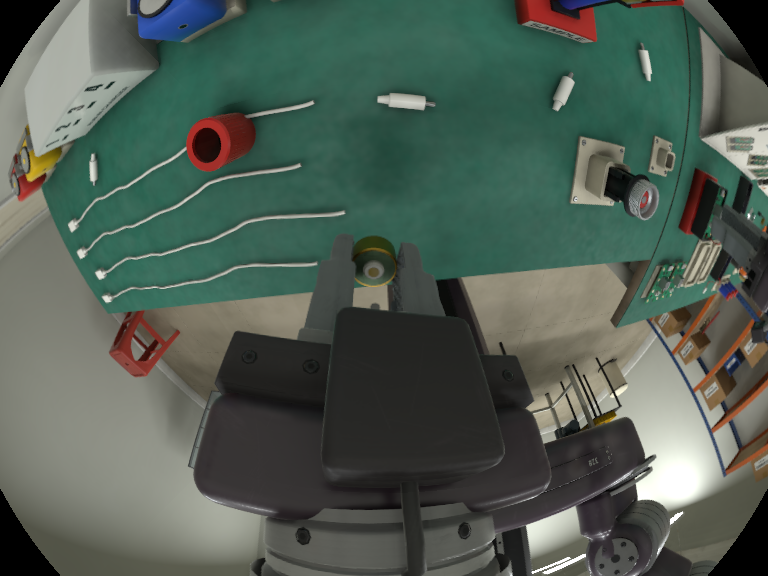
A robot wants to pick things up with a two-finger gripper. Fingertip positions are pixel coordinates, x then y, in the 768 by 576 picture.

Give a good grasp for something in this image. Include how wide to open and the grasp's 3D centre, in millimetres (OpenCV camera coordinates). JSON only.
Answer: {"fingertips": [[628, 59], [654, 65]], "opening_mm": 56, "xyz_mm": [282, -246, 99]}

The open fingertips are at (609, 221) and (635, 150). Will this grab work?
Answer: Yes

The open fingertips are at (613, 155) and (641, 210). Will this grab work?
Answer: Yes

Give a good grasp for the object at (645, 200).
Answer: [[615, 217], [637, 159]]

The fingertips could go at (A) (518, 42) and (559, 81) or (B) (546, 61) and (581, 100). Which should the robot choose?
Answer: B

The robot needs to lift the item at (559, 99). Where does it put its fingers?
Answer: [[547, 80], [571, 99]]

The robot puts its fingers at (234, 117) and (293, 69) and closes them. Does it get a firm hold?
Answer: No

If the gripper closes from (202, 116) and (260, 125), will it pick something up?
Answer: Yes

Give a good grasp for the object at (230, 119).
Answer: [[219, 181], [260, 104]]

